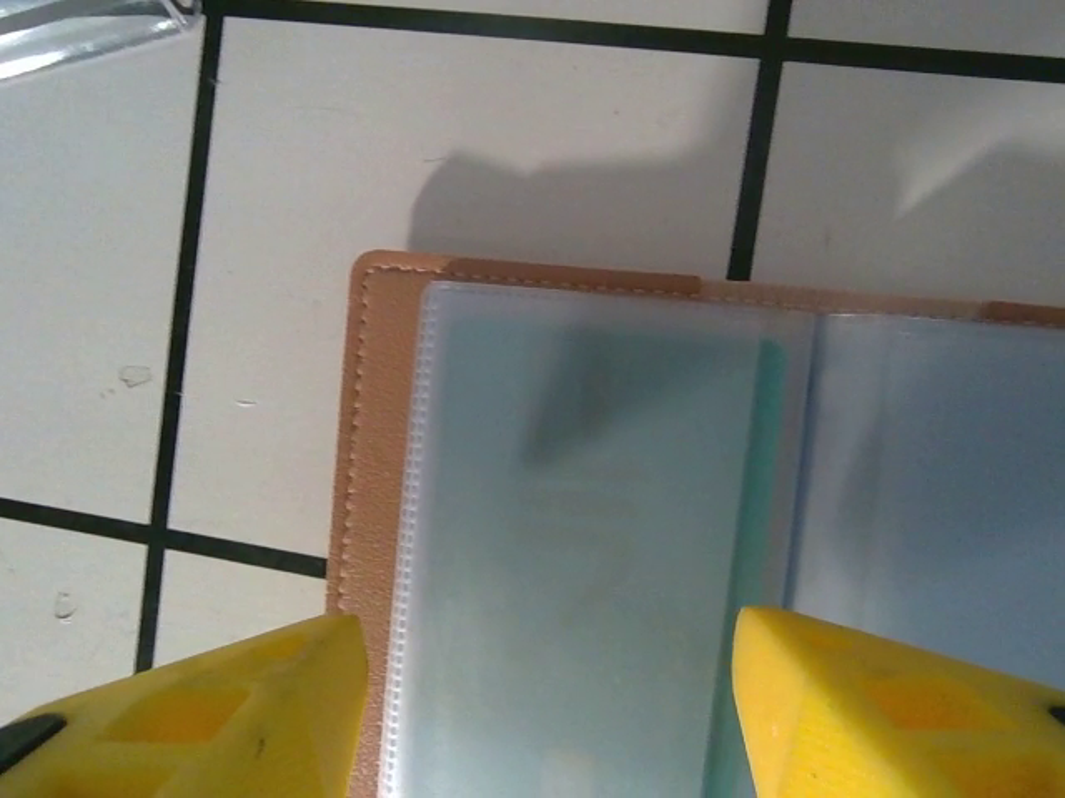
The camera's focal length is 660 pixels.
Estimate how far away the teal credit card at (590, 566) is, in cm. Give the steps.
Real size ≈ 5.4 cm
Edges: (406, 548), (730, 580)
Apparent size = √((730 - 406)² + (580 - 548)²) = 326 px
Distance from the camera = focal length · real size / apparent size = 660 · 5.4 / 326 = 10.9 cm
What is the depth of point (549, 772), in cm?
10.8
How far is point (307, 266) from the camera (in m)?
0.119
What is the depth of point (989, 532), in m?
0.099
